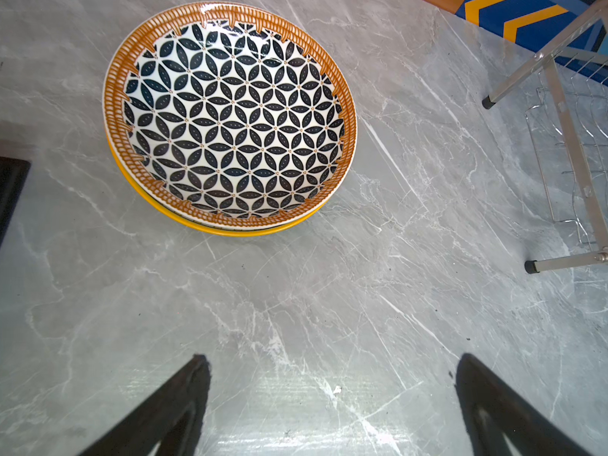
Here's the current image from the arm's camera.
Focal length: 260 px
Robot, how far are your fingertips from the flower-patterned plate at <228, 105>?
245 mm
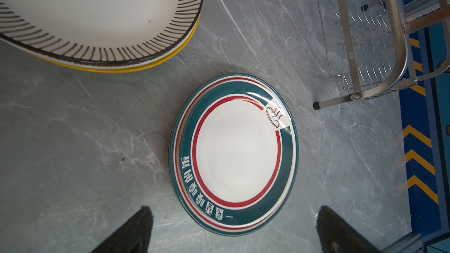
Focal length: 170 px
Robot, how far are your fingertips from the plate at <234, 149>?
142 mm
